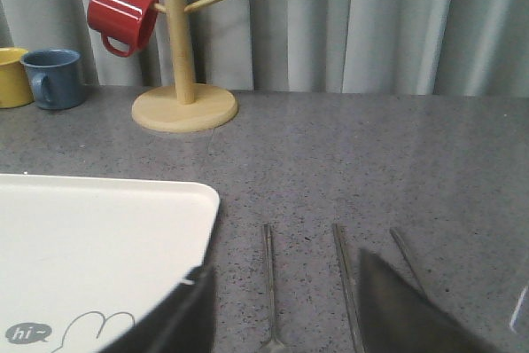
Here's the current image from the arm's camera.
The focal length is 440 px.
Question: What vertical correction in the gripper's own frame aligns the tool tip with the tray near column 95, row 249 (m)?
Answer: 0.125 metres down.

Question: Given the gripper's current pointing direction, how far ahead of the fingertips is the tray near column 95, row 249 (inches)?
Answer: 9.4 inches.

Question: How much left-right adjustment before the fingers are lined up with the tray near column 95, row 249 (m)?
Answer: 0.167 metres left.

